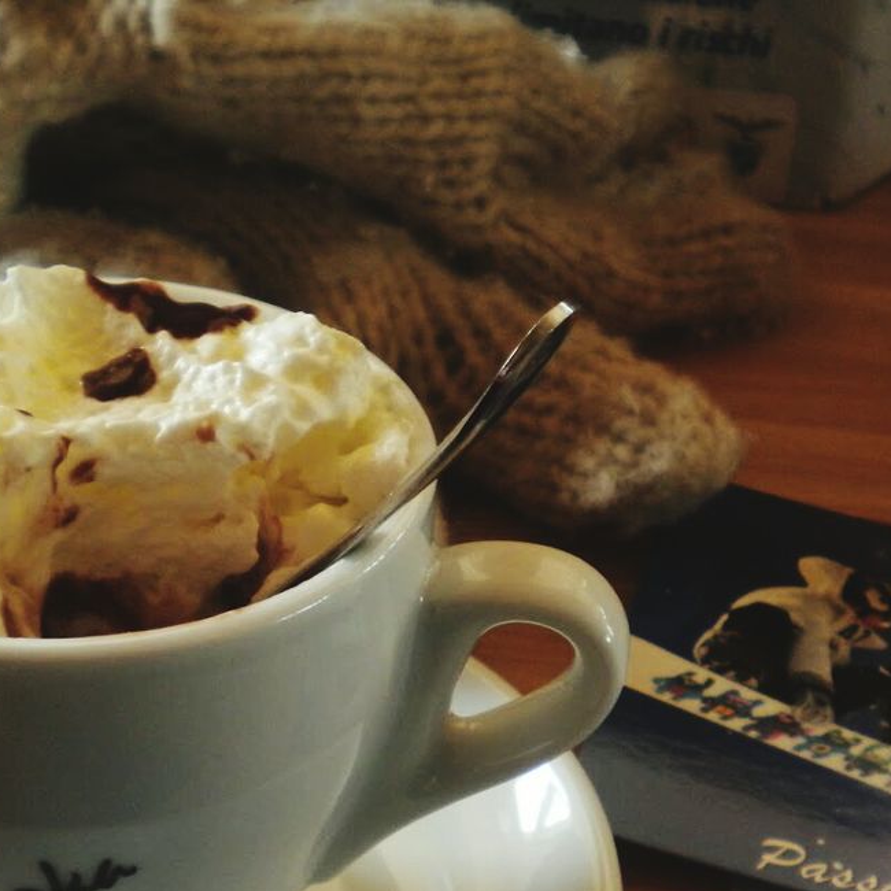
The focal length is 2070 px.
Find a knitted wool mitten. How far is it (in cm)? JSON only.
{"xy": [455, 348], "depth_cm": 40.1}
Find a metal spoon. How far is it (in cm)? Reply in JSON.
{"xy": [461, 436], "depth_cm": 24.2}
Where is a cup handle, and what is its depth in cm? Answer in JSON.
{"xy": [502, 731], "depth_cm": 27.4}
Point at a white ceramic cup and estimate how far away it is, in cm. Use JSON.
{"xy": [128, 738], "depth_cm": 22.7}
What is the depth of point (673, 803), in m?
0.325
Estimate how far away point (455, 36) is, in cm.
40.0
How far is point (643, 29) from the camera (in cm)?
49.5
